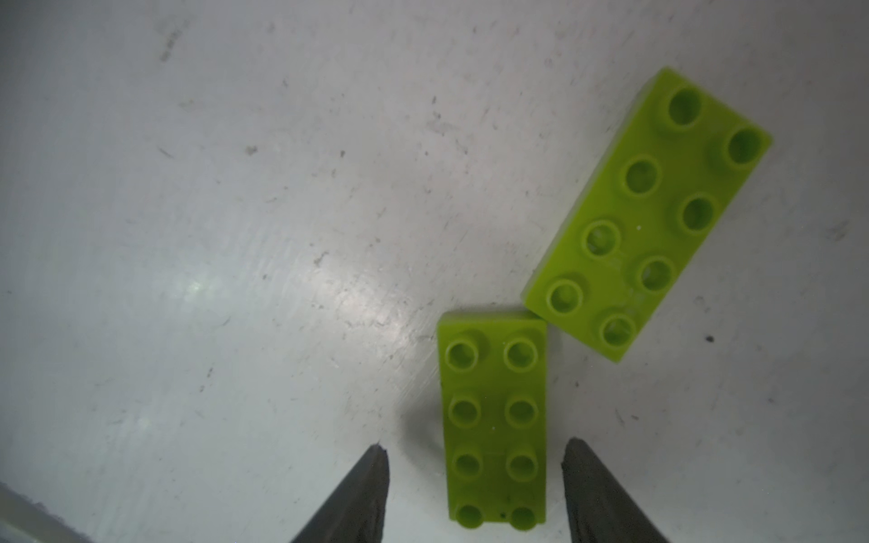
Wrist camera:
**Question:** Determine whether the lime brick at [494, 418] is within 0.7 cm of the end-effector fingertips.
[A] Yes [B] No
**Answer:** [B] No

